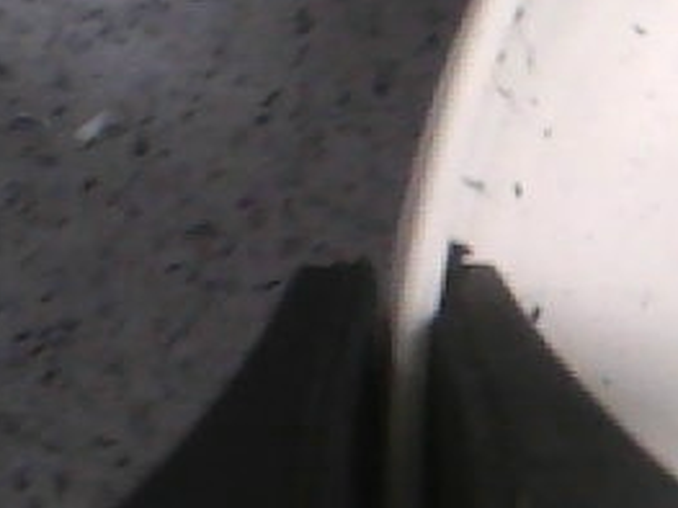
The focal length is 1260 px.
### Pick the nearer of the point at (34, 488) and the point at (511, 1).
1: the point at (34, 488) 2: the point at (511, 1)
2

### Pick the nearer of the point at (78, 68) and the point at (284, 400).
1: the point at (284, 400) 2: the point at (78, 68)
1

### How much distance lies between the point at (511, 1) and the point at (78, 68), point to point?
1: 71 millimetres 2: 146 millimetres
1

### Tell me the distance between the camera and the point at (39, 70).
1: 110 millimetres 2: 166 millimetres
2

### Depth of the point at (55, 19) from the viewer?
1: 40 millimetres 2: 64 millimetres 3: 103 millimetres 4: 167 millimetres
4

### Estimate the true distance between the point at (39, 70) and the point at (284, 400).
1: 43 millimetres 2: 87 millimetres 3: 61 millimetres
2

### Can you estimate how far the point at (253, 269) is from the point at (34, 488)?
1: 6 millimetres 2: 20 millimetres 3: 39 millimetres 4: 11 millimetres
3

